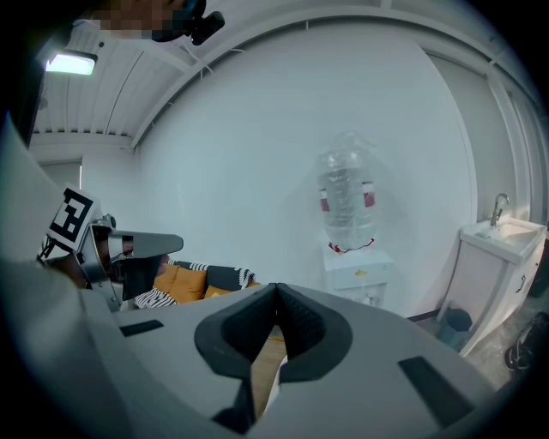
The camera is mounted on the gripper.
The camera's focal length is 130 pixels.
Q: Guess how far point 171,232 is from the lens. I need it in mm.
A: 1358 mm
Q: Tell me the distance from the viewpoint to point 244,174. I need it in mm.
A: 883 mm
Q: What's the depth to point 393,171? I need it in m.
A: 0.565 m
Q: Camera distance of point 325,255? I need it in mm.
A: 599 mm
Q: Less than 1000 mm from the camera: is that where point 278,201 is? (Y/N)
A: Y
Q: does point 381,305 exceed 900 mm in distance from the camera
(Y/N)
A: N
